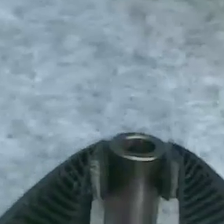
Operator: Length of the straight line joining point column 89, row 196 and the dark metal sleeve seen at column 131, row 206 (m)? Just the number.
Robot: 0.014
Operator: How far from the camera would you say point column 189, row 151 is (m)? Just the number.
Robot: 0.114
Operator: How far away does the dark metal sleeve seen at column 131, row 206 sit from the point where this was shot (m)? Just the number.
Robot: 0.114
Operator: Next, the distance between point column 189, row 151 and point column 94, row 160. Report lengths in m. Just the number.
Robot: 0.030
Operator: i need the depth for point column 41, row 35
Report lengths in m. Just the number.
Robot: 0.110
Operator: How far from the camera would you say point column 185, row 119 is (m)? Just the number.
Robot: 0.112
